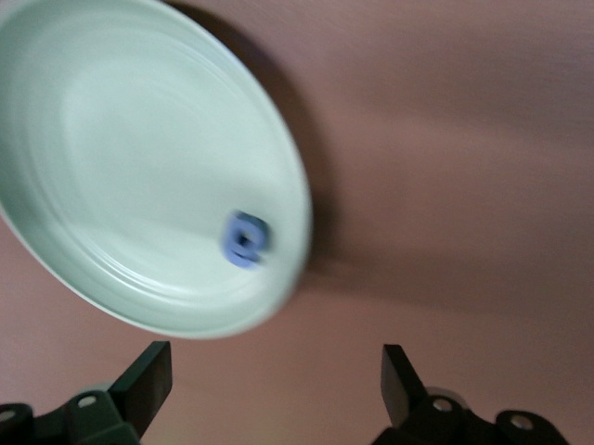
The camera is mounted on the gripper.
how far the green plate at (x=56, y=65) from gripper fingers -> 19.1 cm.
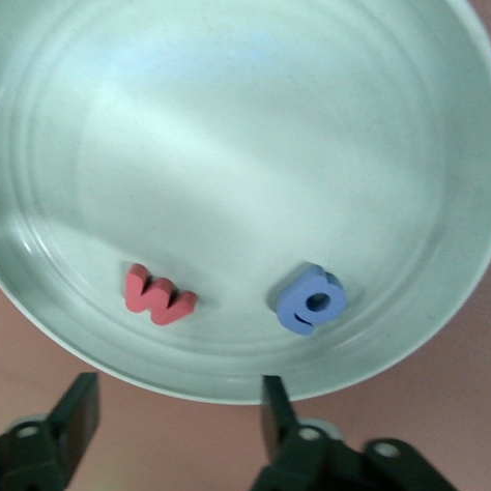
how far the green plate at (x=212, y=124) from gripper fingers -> 11.2 cm.
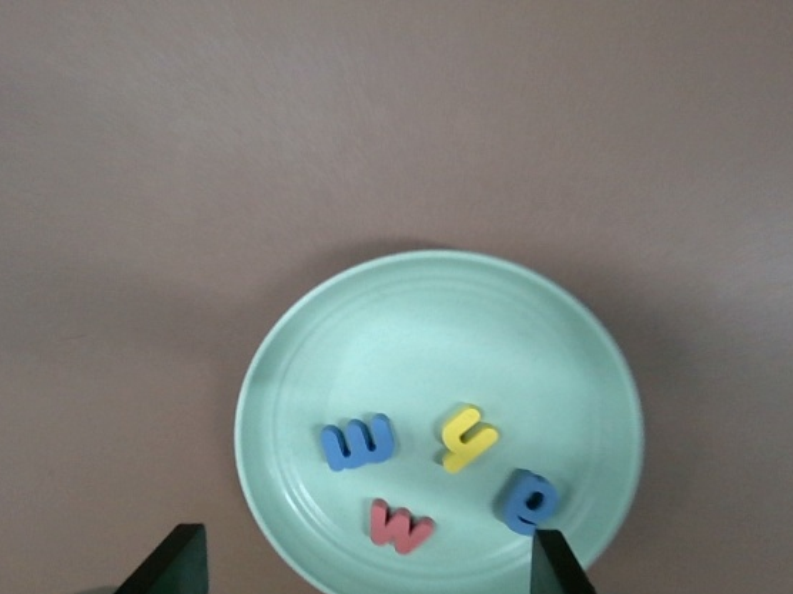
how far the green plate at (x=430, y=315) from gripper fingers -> 14.0 cm.
